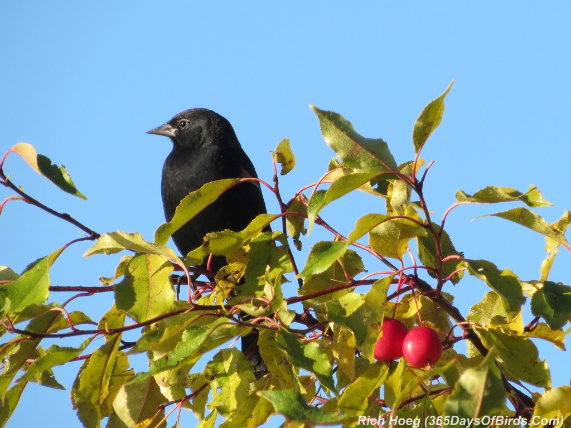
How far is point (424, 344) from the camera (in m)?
5.30
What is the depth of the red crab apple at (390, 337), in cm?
532.4
